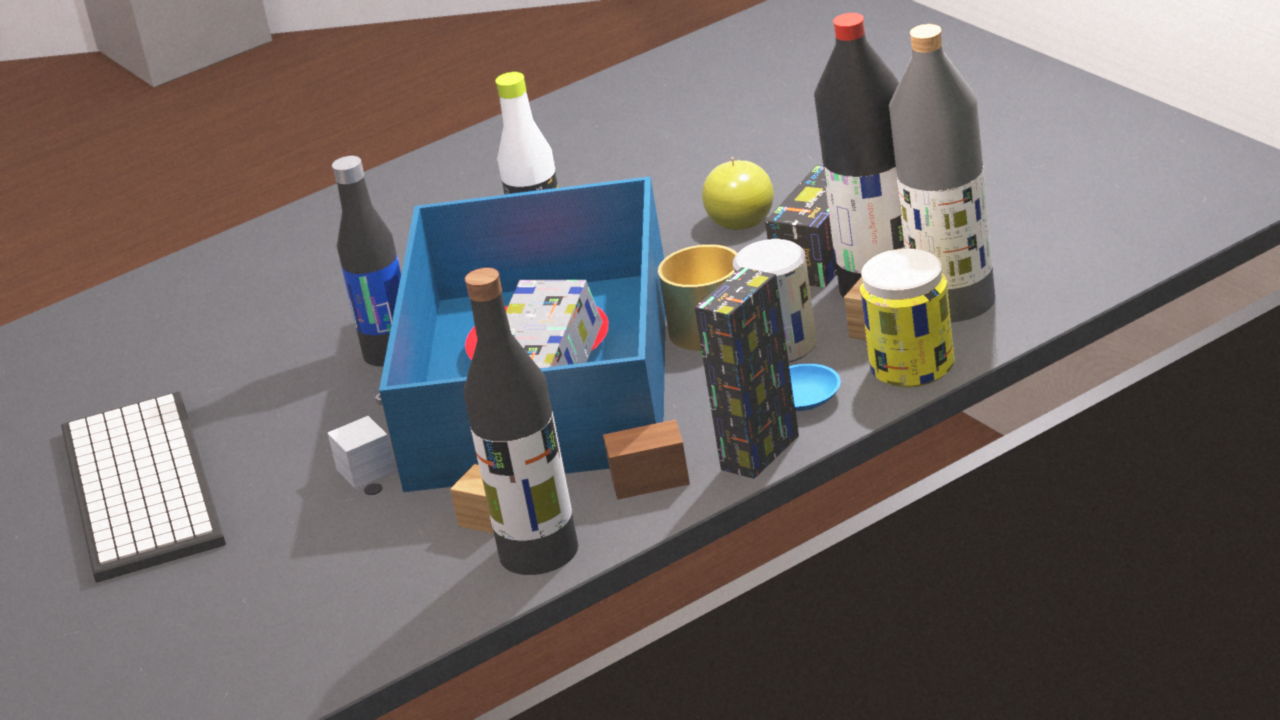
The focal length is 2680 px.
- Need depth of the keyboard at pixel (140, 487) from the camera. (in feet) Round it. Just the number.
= 9
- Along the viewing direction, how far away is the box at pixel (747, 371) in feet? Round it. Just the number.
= 8
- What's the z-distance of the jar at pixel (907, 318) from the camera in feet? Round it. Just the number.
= 9
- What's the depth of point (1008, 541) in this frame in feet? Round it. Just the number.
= 8
